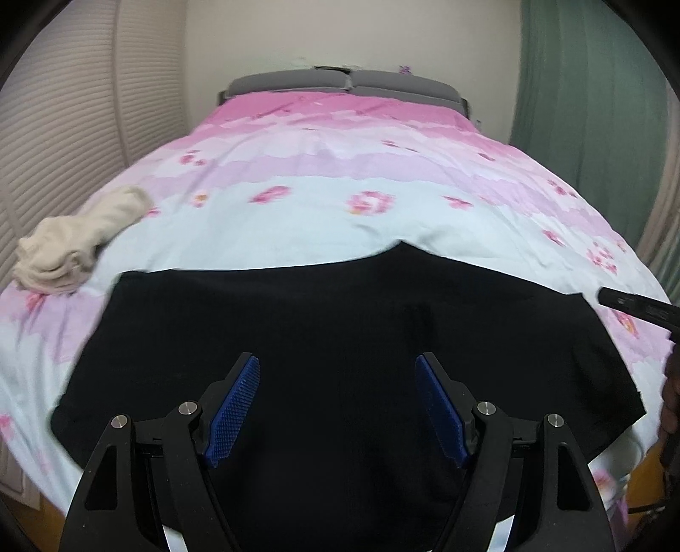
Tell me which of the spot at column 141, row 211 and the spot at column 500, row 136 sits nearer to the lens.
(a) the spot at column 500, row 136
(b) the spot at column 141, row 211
(b) the spot at column 141, row 211
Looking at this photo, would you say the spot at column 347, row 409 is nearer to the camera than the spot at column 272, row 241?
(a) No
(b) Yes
(b) Yes
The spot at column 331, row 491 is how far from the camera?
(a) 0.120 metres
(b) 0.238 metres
(a) 0.120 metres
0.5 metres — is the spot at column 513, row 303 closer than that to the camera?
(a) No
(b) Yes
(b) Yes
